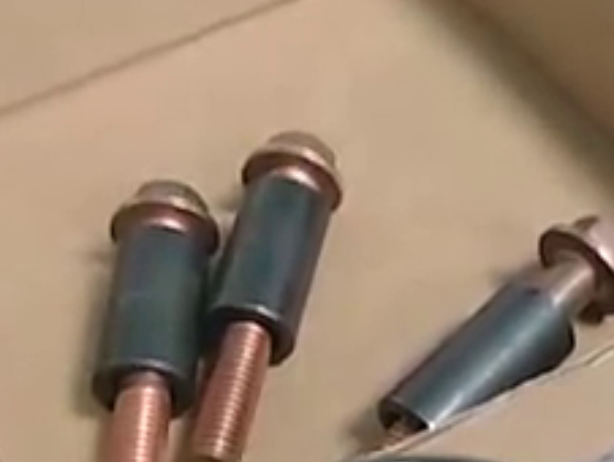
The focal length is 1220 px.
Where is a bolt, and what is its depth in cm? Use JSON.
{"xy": [292, 180], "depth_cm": 23.8}
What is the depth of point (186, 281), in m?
0.224
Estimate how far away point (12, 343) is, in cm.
23.3
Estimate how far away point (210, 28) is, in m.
0.287
